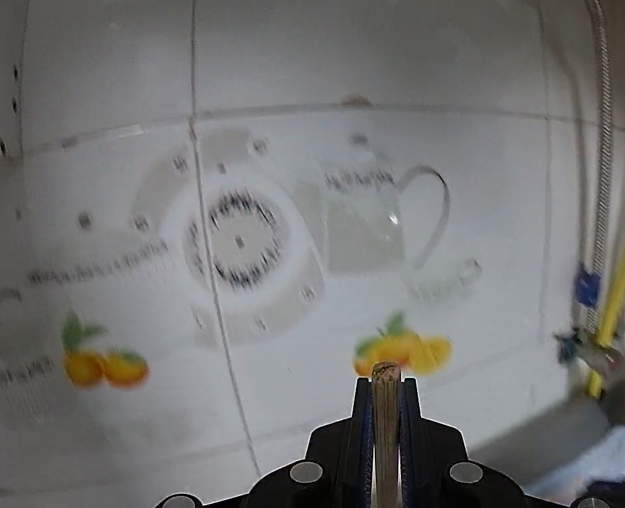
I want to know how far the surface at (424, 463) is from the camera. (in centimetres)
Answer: 7.8 cm
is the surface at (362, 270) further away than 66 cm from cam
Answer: no
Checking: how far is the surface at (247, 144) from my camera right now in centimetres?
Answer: 27.4 cm
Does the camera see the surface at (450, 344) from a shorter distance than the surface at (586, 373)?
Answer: yes
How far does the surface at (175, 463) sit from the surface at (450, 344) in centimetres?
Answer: 26.9 cm
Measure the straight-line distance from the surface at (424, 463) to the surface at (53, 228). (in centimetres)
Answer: 26.3 cm
